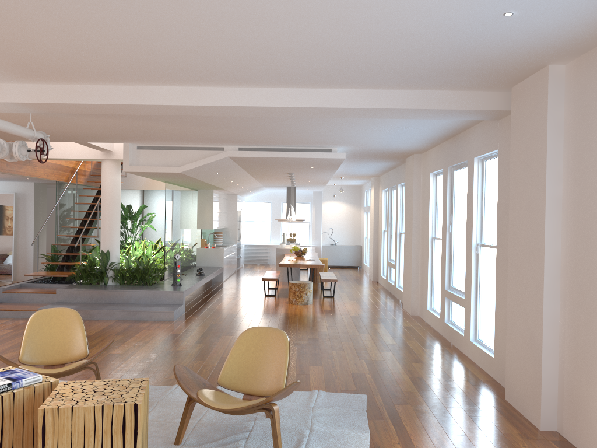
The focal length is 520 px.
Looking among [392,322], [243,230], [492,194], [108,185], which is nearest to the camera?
[492,194]

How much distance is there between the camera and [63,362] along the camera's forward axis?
14.9 feet

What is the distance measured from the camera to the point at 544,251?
3949 mm

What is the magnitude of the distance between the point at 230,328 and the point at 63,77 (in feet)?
13.7

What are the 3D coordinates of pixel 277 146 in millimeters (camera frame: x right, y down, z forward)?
(-320, -1202, 7982)

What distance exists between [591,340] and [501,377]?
1.70 metres

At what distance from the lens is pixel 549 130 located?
3.94 m

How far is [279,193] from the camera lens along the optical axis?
58.6ft

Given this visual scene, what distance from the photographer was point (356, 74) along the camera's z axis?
430cm

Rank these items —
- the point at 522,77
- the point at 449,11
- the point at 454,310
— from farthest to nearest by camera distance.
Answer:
the point at 454,310 > the point at 522,77 > the point at 449,11

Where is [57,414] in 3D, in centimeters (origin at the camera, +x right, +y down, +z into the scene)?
(-134, 106, 288)

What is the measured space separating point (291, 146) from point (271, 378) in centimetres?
475

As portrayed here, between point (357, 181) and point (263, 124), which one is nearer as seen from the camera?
point (263, 124)

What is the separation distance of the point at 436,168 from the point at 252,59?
176 inches

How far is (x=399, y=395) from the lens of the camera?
15.4ft

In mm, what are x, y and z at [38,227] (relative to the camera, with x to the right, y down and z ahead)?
(-6312, 78, 12565)

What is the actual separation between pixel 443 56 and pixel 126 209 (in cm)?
992

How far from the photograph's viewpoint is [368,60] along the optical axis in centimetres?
392

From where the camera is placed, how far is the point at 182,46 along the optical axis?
3667mm

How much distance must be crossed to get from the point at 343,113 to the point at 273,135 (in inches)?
82.0

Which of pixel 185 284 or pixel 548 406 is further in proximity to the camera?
pixel 185 284

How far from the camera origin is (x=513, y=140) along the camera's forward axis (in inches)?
180
